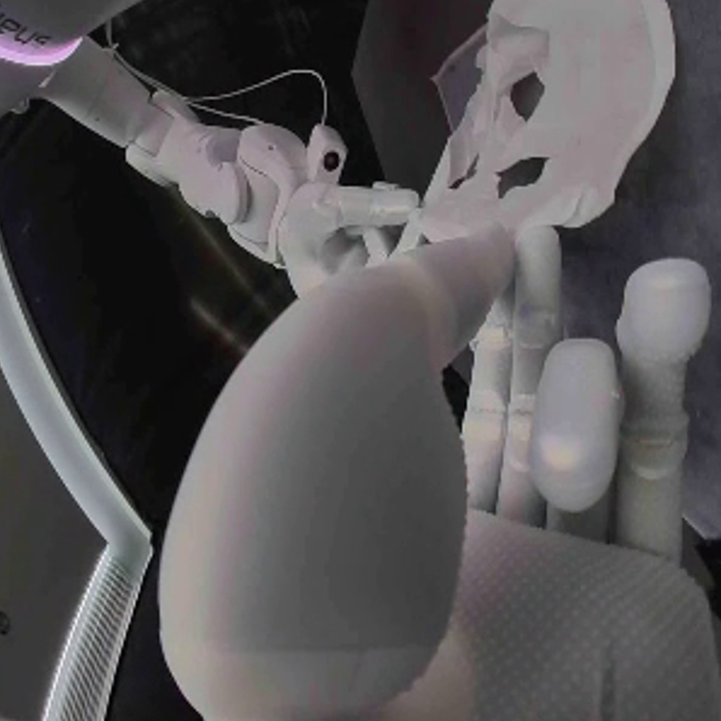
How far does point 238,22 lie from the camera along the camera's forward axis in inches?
37.63

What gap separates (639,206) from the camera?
116mm

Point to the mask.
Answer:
[560,90]

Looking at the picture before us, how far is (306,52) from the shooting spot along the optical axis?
3.315ft

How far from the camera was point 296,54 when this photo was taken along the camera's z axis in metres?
1.010

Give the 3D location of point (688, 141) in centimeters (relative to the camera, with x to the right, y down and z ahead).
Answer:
(13.0, -7.5, 7.6)

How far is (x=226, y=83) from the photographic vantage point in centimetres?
101.2

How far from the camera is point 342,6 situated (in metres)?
0.966

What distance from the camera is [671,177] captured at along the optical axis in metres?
0.091

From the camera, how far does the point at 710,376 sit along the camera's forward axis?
102 millimetres
